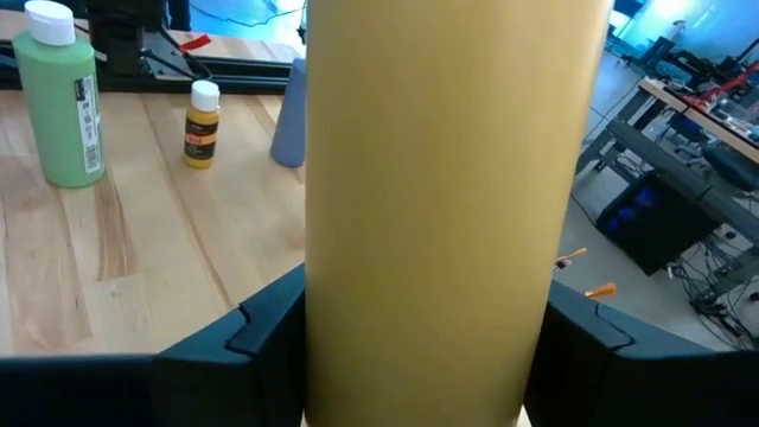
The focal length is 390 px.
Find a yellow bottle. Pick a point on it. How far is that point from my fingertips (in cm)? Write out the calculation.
Where the fingertips would meet: at (414, 275), depth ≈ 10.9 cm
Yellow bottle: at (202, 126), depth ≈ 41.5 cm
Ahead = object depth − fingertip depth = 41.5 − 10.9 = 30.6 cm
Right of the fingertips ≈ -19.9 cm
Down from the fingertips ≈ -10.8 cm
Distance = √(ahead² + right² + down²) = √(30.6² + (-19.9)² + (-10.8)²) = 38.1 cm
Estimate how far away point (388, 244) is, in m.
0.061
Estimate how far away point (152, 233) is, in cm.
37.0
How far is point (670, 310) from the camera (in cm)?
218.9
